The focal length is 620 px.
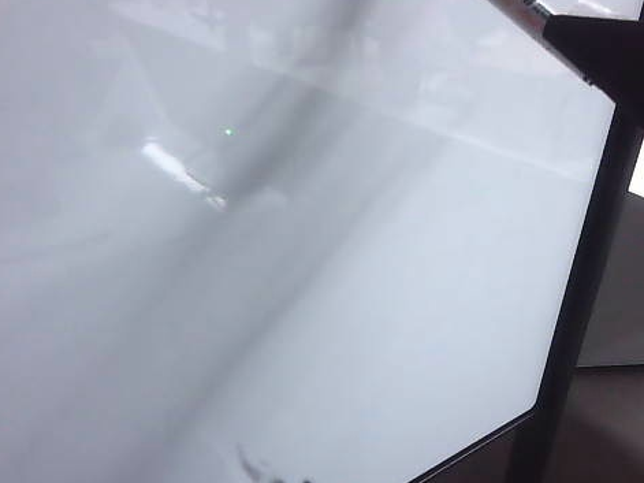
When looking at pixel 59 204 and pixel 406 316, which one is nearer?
pixel 59 204

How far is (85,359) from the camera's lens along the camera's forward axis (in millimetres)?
330

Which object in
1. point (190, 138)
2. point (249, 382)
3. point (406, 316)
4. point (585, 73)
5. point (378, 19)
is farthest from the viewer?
point (406, 316)

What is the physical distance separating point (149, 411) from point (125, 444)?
0.024 meters

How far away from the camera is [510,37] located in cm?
42.2

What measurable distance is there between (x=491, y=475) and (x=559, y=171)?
1163 millimetres

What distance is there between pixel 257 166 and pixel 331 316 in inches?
5.33

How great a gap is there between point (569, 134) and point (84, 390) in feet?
1.358

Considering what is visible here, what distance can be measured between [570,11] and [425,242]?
0.195m

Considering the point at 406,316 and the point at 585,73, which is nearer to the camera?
the point at 585,73

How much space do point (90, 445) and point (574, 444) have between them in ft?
4.969

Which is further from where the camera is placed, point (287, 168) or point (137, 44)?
point (287, 168)

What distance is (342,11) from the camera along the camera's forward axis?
33.5 cm

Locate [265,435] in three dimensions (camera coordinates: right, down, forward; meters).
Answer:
(-0.040, 0.138, 0.441)

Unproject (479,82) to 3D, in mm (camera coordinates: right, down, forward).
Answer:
(107, -108, 423)

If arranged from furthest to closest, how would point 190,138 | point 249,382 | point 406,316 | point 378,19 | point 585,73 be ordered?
1. point 406,316
2. point 249,382
3. point 378,19
4. point 190,138
5. point 585,73

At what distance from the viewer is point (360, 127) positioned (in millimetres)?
376

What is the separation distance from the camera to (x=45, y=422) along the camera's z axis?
1.085 feet

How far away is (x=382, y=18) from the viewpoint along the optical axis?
0.352 metres

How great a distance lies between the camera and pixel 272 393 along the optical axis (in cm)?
42.9

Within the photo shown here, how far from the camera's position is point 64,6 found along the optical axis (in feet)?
0.837

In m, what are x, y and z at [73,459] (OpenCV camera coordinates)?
(-0.139, 0.122, 0.352)

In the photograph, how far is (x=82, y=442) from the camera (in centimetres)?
35.0
